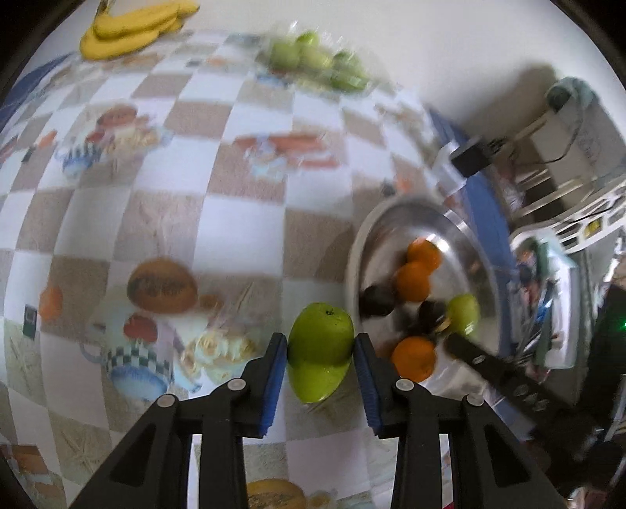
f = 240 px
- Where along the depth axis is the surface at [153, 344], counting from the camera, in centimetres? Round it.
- 13 cm
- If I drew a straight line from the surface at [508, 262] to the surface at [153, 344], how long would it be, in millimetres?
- 549 mm
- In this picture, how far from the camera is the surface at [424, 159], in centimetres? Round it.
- 31 cm
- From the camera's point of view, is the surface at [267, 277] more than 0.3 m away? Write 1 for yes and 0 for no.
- 0
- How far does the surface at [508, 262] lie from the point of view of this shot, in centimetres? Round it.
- 37 cm
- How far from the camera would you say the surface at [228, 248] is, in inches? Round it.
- 7 in
